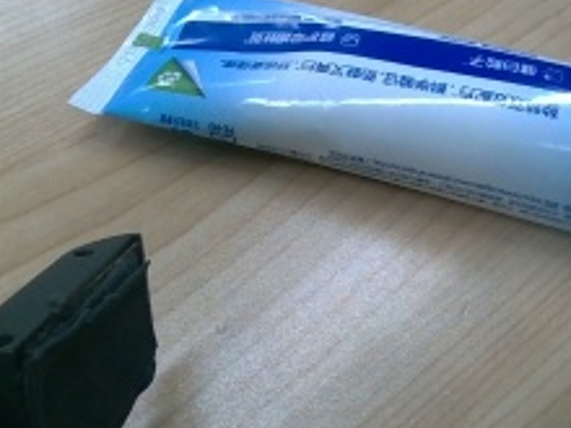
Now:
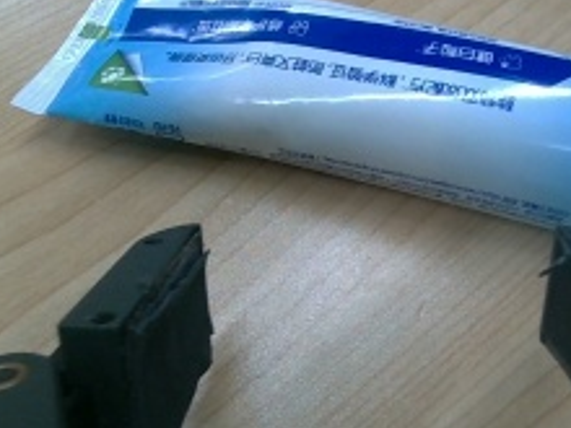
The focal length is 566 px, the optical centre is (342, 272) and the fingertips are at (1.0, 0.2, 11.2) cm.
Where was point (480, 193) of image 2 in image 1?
[523, 197]
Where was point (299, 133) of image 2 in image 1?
[352, 135]
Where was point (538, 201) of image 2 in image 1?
out of view
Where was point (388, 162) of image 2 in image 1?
[435, 165]
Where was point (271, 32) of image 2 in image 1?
[323, 43]
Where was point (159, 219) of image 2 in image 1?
[207, 218]
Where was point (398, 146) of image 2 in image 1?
[447, 149]
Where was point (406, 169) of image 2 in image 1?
[452, 173]
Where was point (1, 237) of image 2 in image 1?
[52, 230]
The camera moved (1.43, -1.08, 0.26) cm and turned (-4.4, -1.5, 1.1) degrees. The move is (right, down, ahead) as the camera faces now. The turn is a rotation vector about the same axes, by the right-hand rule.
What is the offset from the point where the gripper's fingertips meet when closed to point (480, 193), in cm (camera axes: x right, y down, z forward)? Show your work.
Same point in image 1: (523, 197)
Lens distortion: small
With the camera's turn undone = (523, 197) rotated by (4.4, 1.5, -1.1) degrees = (540, 148)
Shift in x = 540 − 480 = 60 px
Pixels from centre = 540 − 342 = 198 px
Depth = (focal length × move right − pixels from centre × move ahead) / shift = (566 × 1.43 − 198 × 0.26) / 60 = (809.38 − 51.48) / 60 = 757.9 / 60 = 12.6 cm
Right of the camera = (x − centre x) × depth / focal length = (480 − 342) × 12.6 / 566 = 3.1 cm
Down from the camera = (y − centre y) × depth / focal length = (193 − 272) × 12.6 / 566 = -1.8 cm
Offset = (right, down, depth) − fingertips = (3.1, -1.8, 12.6) − (1.0, 0.2, 11.2) = (2.1, -2.0, 1.4) cm
Would closing now pinch that exact spot? no
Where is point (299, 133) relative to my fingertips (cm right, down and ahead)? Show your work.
Same point in image 1: (352, 135)
Lens distortion: small
With the camera's turn undone = (352, 135) rotated by (4.4, 1.5, -1.1) degrees = (364, 88)
Shift in x = 364 − 299 = 65 px
Pixels from centre = 364 − 342 = 22 px
Depth = (focal length × move right − pixels from centre × move ahead) / shift = (566 × 1.43 − 22 × 0.26) / 65 = (809.38 − 5.72) / 65 = 803.66 / 65 = 12.4 cm
Right of the camera = (x − centre x) × depth / focal length = (299 − 342) × 12.4 / 566 = -0.9 cm
Down from the camera = (y − centre y) × depth / focal length = (133 − 272) × 12.4 / 566 = -3.0 cm
Offset = (right, down, depth) − fingertips = (-0.9, -3.0, 12.4) − (1.0, 0.2, 11.2) = (-1.9, -3.2, 1.2) cm
Would closing now pinch that exact spot? no
